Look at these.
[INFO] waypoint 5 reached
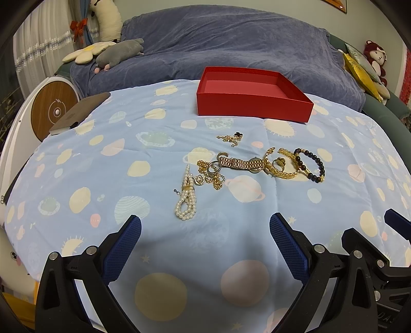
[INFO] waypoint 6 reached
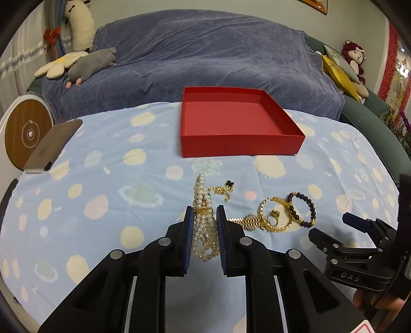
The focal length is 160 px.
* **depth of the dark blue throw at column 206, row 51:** 90.7 cm
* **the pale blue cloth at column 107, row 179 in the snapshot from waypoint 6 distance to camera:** 23.9 cm
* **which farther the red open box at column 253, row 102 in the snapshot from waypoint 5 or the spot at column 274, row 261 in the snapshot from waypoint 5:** the red open box at column 253, row 102 in the snapshot from waypoint 5
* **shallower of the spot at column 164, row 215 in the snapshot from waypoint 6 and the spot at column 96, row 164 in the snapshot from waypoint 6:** the spot at column 164, row 215 in the snapshot from waypoint 6
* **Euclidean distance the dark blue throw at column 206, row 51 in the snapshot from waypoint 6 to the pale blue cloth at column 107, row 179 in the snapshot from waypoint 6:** 112.0 cm
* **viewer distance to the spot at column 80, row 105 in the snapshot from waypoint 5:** 38.1 cm
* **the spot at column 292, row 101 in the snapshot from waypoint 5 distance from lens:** 25.3 cm
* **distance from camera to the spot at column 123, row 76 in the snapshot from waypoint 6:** 69.7 cm
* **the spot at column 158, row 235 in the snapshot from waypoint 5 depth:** 15.2 cm
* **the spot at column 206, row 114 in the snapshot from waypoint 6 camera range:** 38.7 cm
